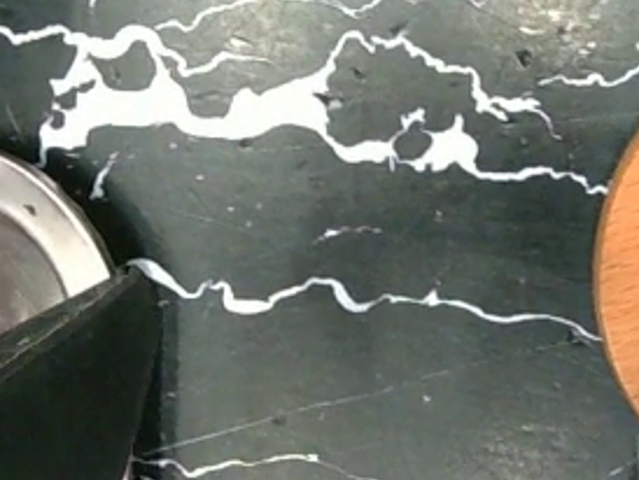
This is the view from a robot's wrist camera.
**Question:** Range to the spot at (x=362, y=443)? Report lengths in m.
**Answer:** 0.186

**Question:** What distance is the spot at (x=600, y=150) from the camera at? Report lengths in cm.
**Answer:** 15.2

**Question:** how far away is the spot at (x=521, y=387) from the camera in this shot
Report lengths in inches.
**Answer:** 6.7

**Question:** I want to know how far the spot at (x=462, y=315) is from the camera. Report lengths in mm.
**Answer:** 170

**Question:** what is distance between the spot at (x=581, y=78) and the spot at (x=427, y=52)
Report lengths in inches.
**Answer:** 1.1

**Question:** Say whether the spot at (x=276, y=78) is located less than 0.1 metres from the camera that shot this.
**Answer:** no

